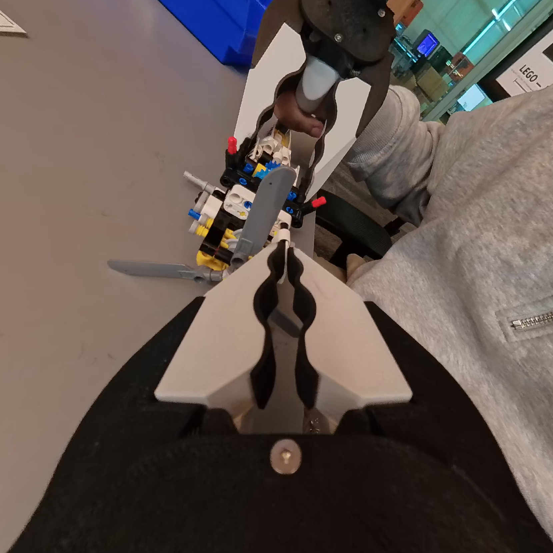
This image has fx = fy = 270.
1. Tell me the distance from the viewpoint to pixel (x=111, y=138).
0.199 meters
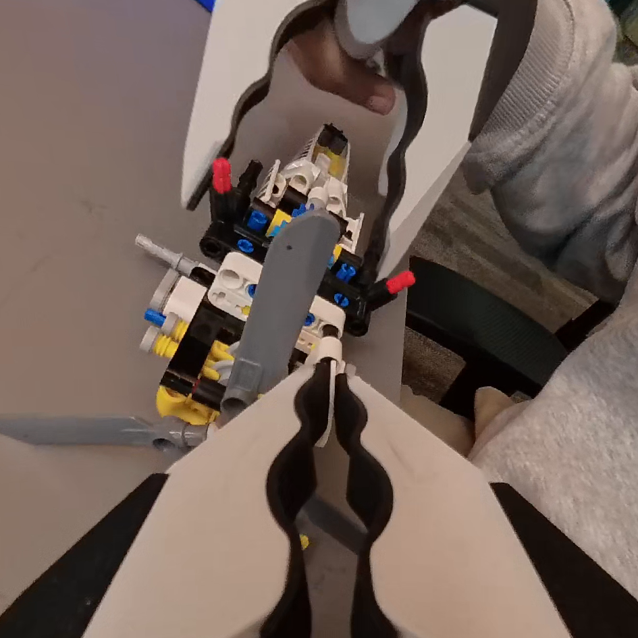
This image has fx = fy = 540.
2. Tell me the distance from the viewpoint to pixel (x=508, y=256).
2.274 meters
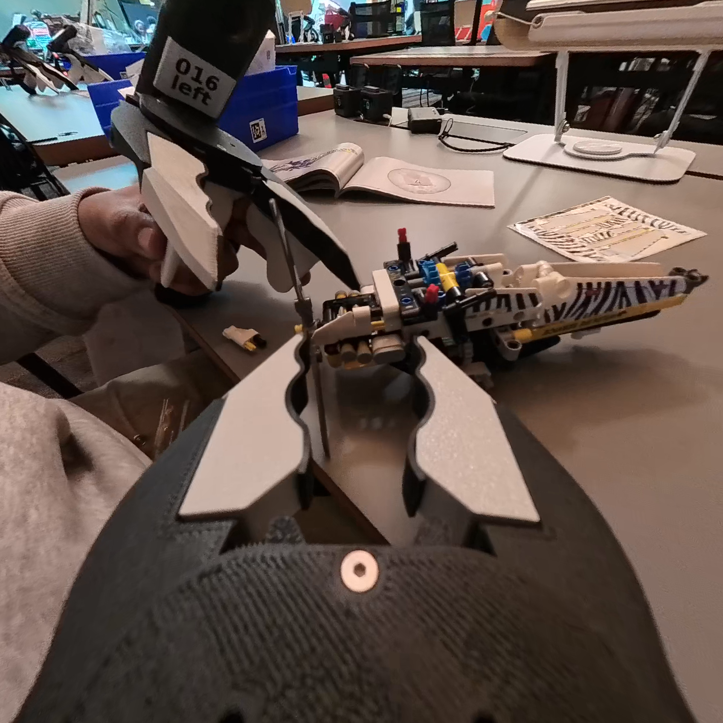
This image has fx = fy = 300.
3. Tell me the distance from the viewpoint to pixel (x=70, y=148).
0.551 meters
